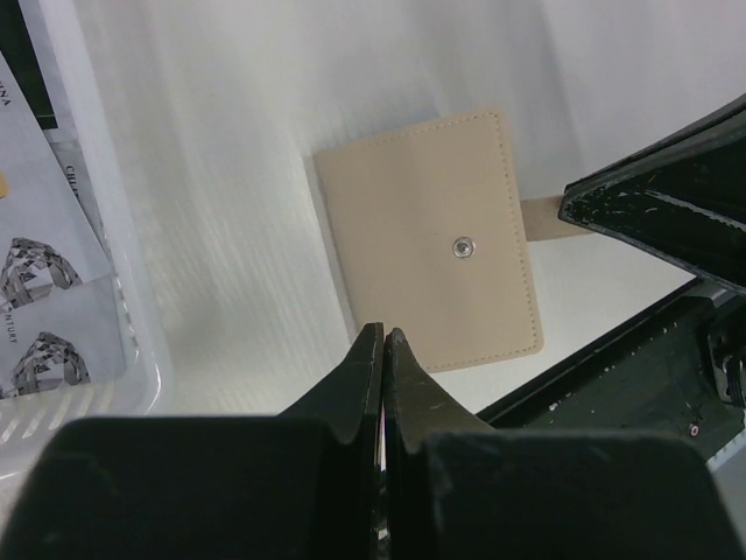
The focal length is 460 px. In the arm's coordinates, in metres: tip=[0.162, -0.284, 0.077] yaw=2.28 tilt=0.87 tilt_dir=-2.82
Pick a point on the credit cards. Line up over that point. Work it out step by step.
Credit cards: at (47, 274)
Where the gripper would land: (324, 311)
Gap right in the image ~ -0.104 m
Gap up in the image ~ 0.021 m
Image right, in the arm's axes = (cos(yaw), sin(yaw)) = (cos(2.28), sin(2.28)) = (-0.651, 0.759)
Image up, in the arm's axes = (-sin(yaw), cos(yaw)) = (-0.759, -0.651)
Move = gap right * image right + gap up * image up = -0.104 * (-0.651, 0.759) + 0.021 * (-0.759, -0.651) = (0.052, -0.093) m
New position = tip + move = (0.162, -0.284) + (0.052, -0.093) = (0.214, -0.377) m
Distance to move = sqrt(0.052**2 + (-0.093)**2) = 0.107 m
Lined up before moving (within 0.02 m)? 0.107 >= 0.02, so no
